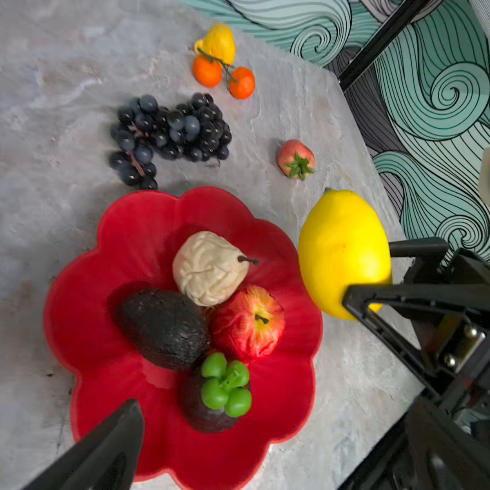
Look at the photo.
Would a coin placed midway between the red apple and the dark avocado be on the right of the dark avocado in the photo? -> yes
Pushing it toward the image centre, which direction does the dark avocado go: right or left? -> right
